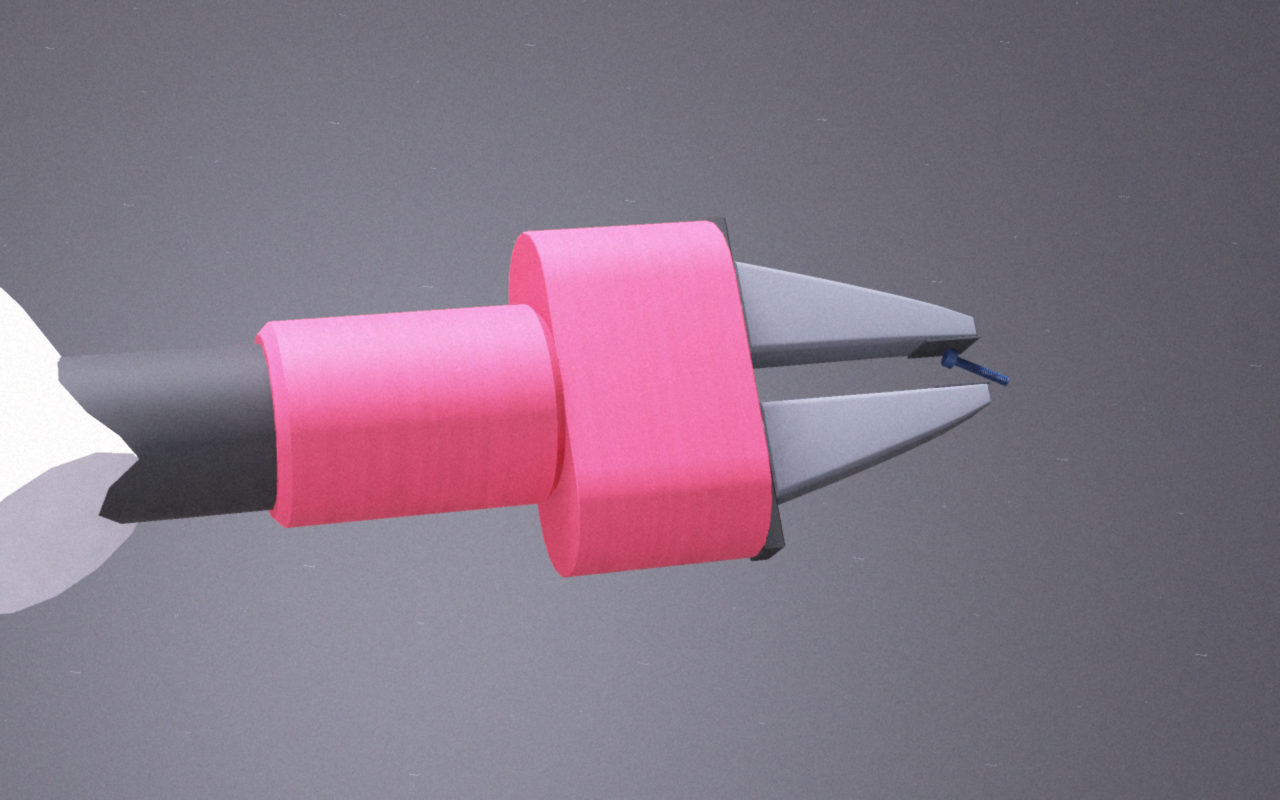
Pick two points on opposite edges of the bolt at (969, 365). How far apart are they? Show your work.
Real span ≈ 2.1 cm
Endpoints: (943, 355), (1008, 381)
Apparent span = √((1008 - 943)² + (381 - 355)²) = 70 px
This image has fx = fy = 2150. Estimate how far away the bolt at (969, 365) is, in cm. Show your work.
Depth = focal length × real span / apparent span = 2150 × 2.1 / 70 = 64.5 cm
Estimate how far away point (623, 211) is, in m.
1.690
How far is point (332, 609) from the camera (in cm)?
151.5
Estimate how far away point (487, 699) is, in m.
1.484
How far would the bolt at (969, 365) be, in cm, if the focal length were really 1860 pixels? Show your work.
Depth = focal length × real span / apparent span = 1860 × 2.1 / 70 = 55.8 cm
